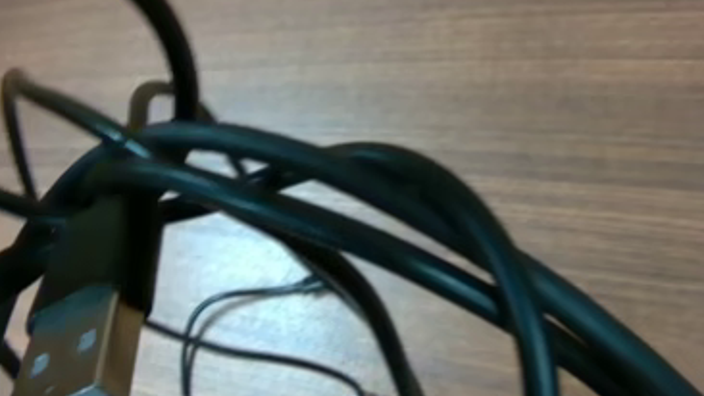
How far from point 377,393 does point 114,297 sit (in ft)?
0.765

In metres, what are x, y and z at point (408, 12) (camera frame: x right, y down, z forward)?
(0.032, -0.107, 0.360)

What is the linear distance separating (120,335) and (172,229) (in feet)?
0.986

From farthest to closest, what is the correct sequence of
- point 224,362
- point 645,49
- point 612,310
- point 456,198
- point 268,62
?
point 268,62
point 224,362
point 645,49
point 612,310
point 456,198

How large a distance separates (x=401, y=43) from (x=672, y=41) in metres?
0.137

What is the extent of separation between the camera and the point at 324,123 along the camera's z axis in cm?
35.8

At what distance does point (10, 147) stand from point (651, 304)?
0.416m

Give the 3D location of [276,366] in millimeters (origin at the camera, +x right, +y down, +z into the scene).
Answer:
(-40, 87, 323)

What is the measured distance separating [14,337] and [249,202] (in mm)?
383

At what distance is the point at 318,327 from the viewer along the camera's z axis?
1.053 feet

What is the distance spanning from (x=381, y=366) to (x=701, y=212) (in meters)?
0.159

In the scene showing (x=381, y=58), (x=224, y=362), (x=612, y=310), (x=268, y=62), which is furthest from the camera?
(x=268, y=62)

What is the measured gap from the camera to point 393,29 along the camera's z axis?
360 millimetres

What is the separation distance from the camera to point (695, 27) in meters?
0.298

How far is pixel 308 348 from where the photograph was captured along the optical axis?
31.9cm

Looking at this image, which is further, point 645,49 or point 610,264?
point 645,49

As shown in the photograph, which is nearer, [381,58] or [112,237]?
[112,237]

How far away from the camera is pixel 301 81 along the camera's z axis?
37.3 centimetres

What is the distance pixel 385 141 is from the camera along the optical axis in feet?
1.114

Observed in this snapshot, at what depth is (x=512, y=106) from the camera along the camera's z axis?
0.319 meters

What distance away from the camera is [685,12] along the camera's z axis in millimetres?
302

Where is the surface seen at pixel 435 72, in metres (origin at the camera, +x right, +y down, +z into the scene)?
(0.045, -0.069, 0.342)

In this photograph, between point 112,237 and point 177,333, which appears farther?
point 177,333
